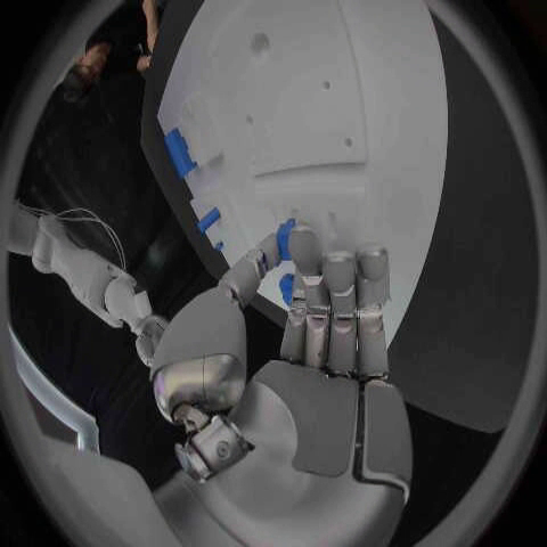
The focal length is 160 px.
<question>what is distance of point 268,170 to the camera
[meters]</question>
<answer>Looks like 0.125 m.</answer>
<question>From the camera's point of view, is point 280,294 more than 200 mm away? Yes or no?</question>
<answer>Yes.</answer>
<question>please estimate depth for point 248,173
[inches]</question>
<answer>Approximately 6.0 in.</answer>
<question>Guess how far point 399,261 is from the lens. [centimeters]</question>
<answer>10.1 cm, roughly.</answer>
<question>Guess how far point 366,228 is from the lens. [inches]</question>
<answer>It's 4.2 in away.</answer>
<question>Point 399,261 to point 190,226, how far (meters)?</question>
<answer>That's roughly 0.552 m.</answer>
